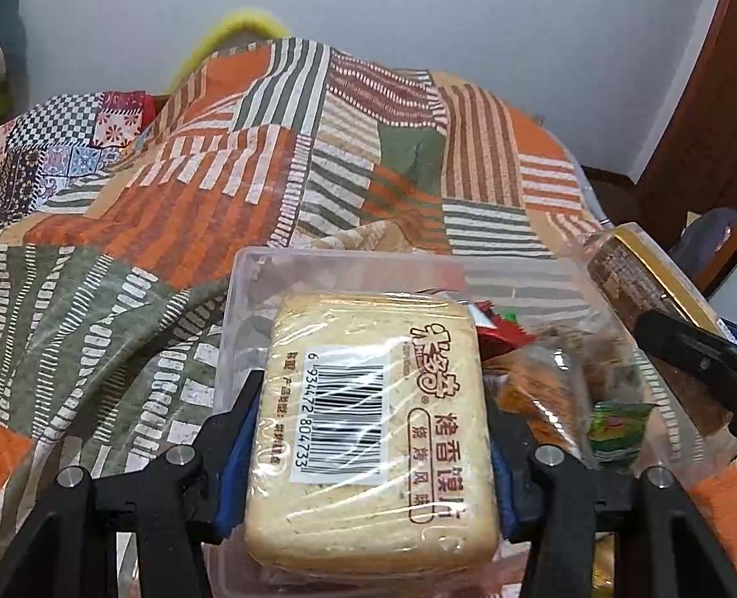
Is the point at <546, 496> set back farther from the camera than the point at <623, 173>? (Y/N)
N

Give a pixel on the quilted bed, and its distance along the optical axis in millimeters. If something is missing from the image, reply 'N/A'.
<109, 313>, 185 millimetres

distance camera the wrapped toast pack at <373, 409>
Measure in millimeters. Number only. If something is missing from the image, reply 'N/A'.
89

